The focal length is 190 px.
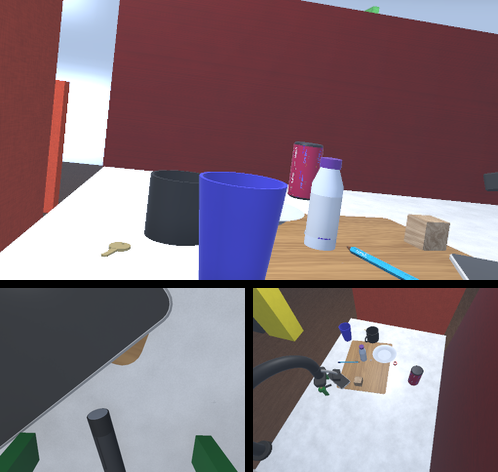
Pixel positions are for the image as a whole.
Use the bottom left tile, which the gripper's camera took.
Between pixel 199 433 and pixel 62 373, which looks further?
pixel 199 433

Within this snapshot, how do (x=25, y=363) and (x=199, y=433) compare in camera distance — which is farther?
(x=199, y=433)

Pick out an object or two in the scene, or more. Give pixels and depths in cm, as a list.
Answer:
- battery (107,445): 11.8 cm
- phone (52,337): 10.1 cm

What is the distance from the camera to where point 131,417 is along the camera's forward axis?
12.7 centimetres

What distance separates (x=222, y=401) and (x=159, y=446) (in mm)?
52

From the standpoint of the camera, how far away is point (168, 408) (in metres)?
0.125

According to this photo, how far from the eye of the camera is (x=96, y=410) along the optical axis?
0.123 metres

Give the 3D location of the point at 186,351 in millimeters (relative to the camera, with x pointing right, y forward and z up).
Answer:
(38, 112, 17)

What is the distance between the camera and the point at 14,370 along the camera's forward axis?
0.108 m

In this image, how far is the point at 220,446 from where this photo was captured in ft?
0.438

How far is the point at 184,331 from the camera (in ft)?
0.355

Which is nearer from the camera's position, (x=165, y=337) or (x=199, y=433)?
(x=165, y=337)

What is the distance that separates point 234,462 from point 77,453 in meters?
0.114

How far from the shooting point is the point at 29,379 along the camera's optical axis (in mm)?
109

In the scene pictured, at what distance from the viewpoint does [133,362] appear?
0.115 m

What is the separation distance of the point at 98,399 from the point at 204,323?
0.078m

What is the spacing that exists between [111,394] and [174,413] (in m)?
0.044

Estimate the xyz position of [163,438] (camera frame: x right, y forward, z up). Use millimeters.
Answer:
(29, 132, -40)
